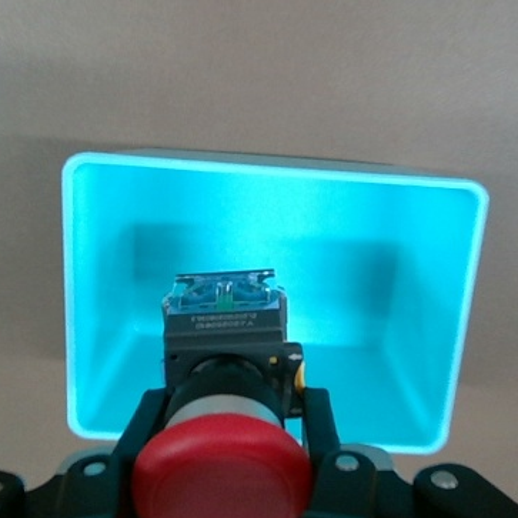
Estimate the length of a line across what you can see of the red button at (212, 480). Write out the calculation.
Physical size ~ 3.7 cm
Edges: (131, 480), (311, 480)
Size in the image = 311 - 131 = 180 px
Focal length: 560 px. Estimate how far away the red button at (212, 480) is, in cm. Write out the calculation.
Distance = focal length * physical size / size in the image = 560 * 3.7 / 180 = 11.5 cm
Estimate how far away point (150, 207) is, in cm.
25.7
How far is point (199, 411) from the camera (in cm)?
11.6
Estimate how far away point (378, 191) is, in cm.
25.8
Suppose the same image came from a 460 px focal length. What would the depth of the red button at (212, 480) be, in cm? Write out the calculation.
Distance = focal length * physical size / size in the image = 460 * 3.7 / 180 = 9.5 cm
